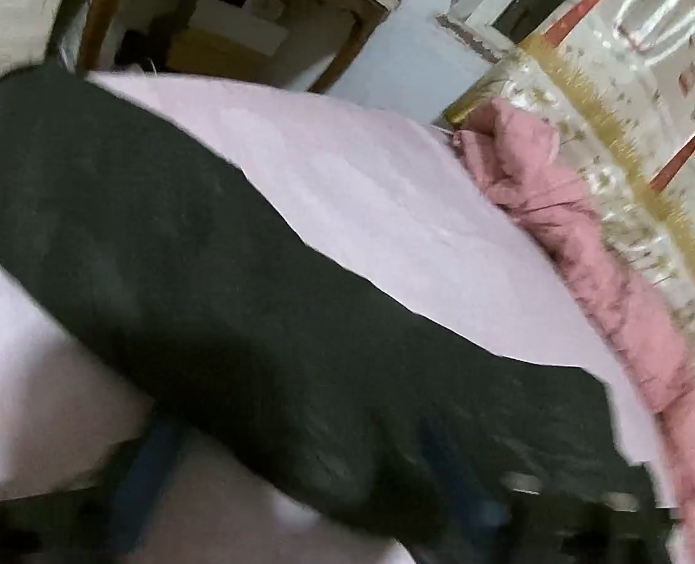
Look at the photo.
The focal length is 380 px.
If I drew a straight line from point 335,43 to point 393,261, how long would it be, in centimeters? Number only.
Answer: 111.5
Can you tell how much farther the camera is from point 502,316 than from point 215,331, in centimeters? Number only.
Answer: 22.4
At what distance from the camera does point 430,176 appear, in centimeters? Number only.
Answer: 51.5
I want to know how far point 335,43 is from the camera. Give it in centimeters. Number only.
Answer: 107.2
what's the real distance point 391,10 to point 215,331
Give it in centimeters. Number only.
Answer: 131.7
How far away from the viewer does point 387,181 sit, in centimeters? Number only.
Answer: 37.5
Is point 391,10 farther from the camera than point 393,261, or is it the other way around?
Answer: point 391,10
